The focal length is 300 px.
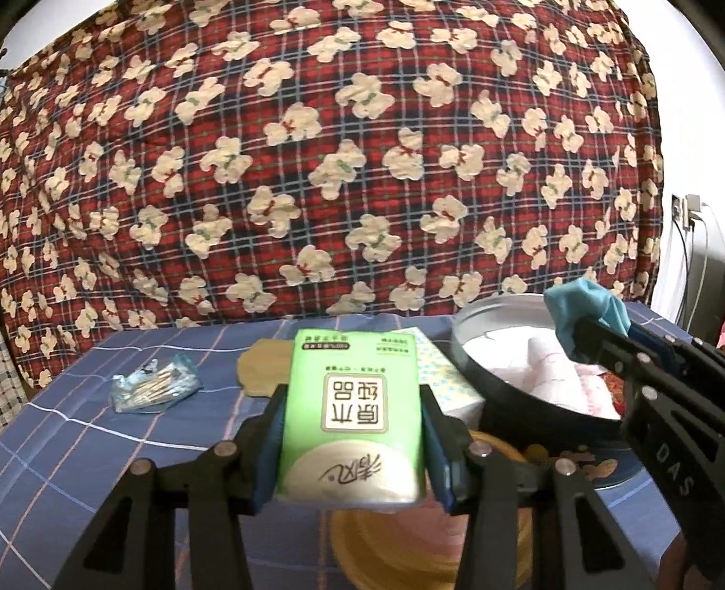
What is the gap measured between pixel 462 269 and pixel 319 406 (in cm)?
41.7

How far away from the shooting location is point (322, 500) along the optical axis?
75mm

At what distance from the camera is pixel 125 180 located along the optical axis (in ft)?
1.11

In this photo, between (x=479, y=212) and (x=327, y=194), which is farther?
(x=479, y=212)

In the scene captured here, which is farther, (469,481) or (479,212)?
(479,212)

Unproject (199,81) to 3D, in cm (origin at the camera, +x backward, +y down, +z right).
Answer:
(-31.5, -33.2, -24.2)

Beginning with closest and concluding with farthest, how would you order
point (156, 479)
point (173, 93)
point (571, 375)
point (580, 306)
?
point (156, 479)
point (580, 306)
point (571, 375)
point (173, 93)

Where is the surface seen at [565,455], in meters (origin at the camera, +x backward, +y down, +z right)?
(-0.140, 0.101, 0.134)

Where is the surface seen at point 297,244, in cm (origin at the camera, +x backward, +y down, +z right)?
(-41.1, -7.2, -9.2)

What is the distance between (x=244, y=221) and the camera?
1.277 ft

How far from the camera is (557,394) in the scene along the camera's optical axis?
0.573 feet

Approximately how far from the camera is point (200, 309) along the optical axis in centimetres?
44.1

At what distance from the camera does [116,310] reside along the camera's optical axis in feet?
1.44

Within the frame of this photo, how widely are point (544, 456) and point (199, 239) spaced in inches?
18.72

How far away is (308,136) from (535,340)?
36.0cm

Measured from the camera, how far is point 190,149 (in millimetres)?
342

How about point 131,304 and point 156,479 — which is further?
point 131,304

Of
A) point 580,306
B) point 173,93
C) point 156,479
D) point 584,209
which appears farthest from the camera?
point 584,209

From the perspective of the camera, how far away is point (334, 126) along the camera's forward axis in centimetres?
35.5

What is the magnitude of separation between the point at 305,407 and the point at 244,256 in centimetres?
35.6

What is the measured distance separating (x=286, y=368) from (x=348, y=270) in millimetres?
204

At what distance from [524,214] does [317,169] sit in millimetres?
343

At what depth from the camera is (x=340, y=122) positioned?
354 millimetres
